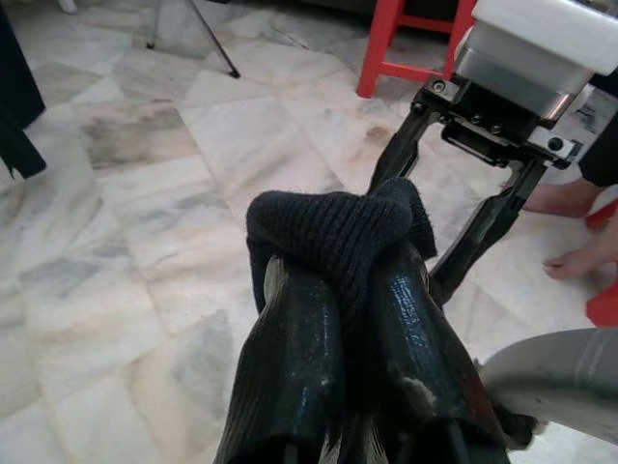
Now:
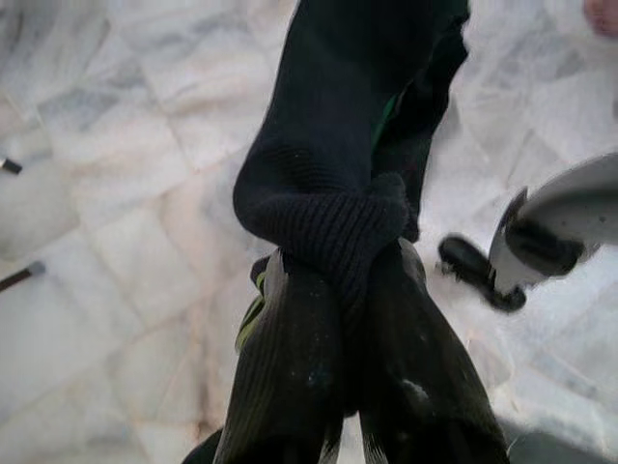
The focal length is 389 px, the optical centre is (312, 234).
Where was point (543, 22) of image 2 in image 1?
[472, 199]
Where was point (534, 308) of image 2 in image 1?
out of view
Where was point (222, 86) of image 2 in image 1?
[200, 254]
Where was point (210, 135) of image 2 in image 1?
[187, 300]
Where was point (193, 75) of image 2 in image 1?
[174, 245]
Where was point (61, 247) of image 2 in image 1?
[12, 426]
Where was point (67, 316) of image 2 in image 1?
out of view
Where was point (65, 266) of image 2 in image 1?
[12, 449]
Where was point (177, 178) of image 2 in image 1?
[150, 343]
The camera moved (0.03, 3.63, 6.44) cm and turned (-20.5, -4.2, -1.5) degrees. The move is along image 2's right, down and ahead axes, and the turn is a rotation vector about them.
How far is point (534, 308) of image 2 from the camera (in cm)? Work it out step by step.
Same point in image 1: out of view, so can't triangulate
Estimated depth ≈ 73.6 cm
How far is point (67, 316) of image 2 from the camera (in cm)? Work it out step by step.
Same point in image 1: out of view, so can't triangulate
Estimated depth ≈ 79.8 cm
